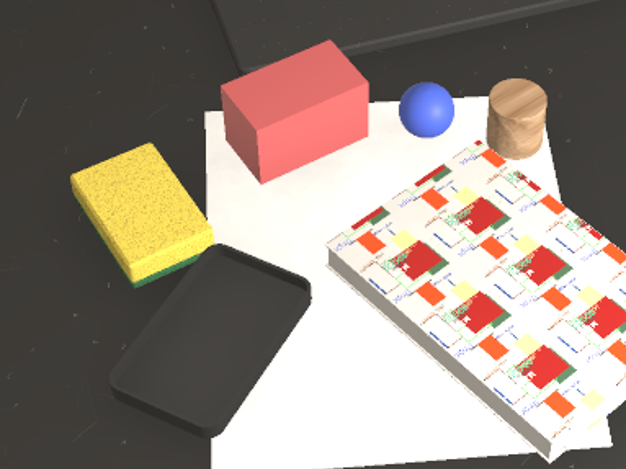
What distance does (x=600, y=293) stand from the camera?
1.091 metres

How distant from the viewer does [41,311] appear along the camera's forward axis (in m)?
1.129

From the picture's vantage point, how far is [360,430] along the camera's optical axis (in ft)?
3.462

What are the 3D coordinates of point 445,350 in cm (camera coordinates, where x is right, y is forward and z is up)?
(8.8, 106.5, -7.8)

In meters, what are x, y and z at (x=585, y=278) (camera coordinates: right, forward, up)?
(0.190, 1.100, -0.031)

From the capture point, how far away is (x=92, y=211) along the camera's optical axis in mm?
1153

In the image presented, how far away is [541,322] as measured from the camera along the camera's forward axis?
107.7 cm

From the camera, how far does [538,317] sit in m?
1.079

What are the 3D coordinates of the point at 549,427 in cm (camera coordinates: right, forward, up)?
(15.3, 102.3, -12.5)

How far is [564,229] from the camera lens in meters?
1.129

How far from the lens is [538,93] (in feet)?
3.896

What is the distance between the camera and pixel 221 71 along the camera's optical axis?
127.8 cm
